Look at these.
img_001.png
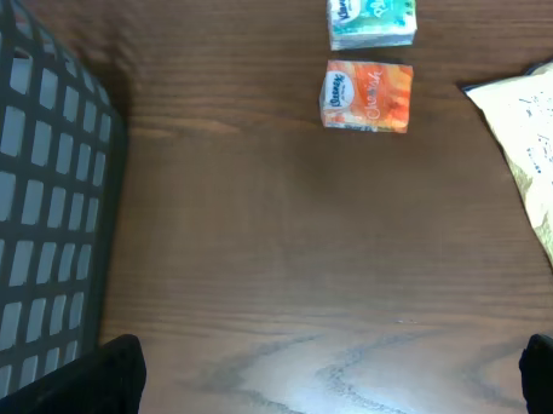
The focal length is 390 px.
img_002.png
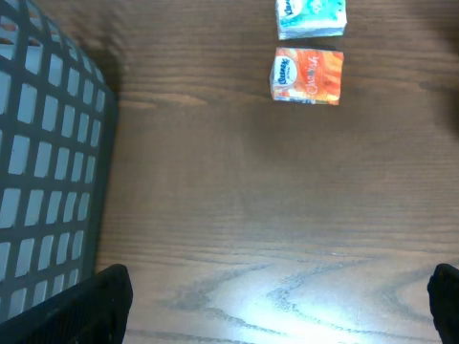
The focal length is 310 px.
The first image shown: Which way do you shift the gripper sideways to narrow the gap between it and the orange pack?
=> Right
